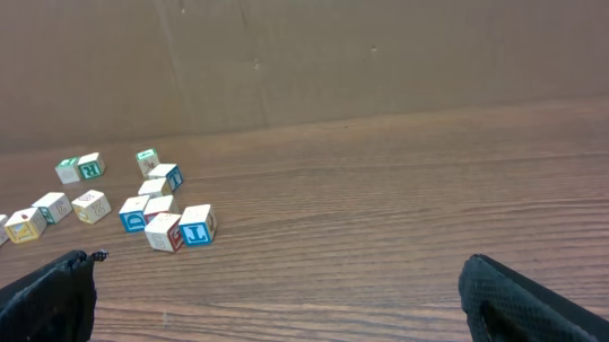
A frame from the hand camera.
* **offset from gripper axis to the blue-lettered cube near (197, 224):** 4 in to the left, 7 in down.
